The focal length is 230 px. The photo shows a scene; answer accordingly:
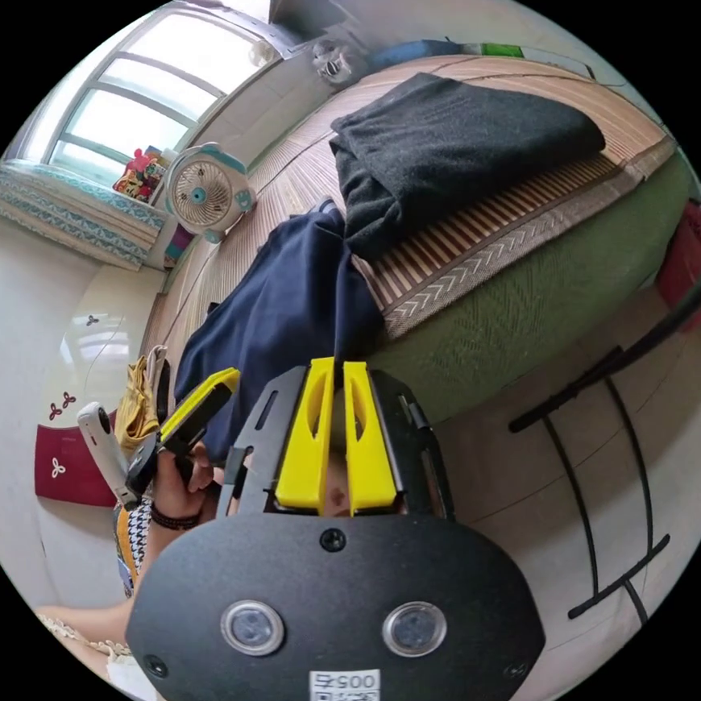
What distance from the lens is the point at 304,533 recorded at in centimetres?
4.2

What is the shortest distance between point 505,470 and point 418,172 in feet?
2.36

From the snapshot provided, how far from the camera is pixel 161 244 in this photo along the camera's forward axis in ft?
4.72

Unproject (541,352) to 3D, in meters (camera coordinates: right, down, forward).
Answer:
(0.200, -0.002, 0.187)

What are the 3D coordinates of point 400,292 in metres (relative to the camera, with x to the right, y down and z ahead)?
(0.050, -0.060, 0.223)

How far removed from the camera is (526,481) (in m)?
0.46

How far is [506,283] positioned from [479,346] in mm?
65

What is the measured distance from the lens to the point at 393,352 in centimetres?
22.0

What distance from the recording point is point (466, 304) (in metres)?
0.19

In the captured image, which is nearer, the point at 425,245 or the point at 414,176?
the point at 414,176

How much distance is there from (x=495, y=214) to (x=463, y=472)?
2.203ft

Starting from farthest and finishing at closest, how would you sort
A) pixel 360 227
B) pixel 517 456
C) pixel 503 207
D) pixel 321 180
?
pixel 517 456 → pixel 321 180 → pixel 360 227 → pixel 503 207

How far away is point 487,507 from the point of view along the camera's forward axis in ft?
1.61

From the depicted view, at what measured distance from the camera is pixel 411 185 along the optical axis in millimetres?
177

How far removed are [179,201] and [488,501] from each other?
1429 millimetres

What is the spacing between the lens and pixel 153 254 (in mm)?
1451

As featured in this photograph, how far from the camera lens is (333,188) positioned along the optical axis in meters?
0.36

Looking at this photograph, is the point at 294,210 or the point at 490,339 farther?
the point at 294,210

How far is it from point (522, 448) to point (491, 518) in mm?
228

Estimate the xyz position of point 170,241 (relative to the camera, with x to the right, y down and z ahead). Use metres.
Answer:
(-1.551, -0.991, 1.472)

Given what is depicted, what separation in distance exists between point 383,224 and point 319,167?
399 millimetres

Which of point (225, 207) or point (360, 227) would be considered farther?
point (225, 207)

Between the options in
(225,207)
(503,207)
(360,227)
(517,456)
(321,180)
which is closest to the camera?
(503,207)
